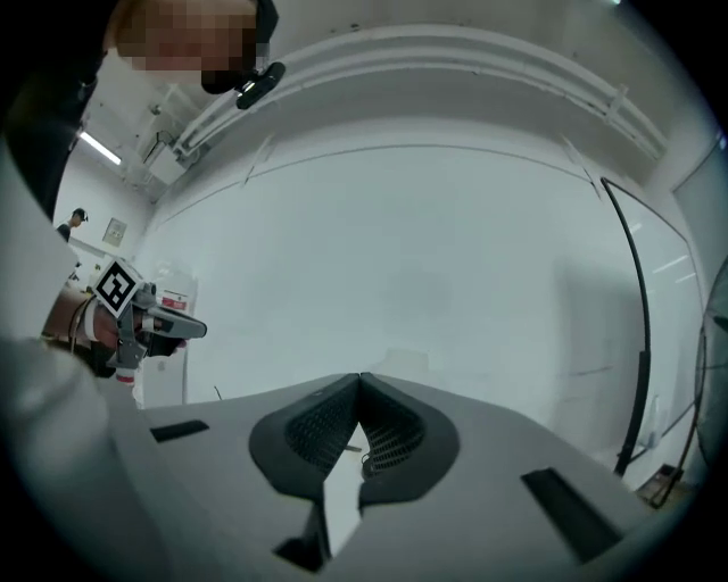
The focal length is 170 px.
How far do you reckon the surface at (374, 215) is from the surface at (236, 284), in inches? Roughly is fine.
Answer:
32 in
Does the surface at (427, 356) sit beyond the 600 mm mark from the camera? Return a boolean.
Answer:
false
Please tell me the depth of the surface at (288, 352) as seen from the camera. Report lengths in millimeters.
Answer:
647 mm or so.
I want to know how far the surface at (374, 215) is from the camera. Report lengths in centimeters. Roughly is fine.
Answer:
The depth is 75 cm.
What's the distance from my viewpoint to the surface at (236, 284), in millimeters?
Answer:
Close to 834 mm.
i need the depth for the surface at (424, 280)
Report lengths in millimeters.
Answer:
611 mm or so.
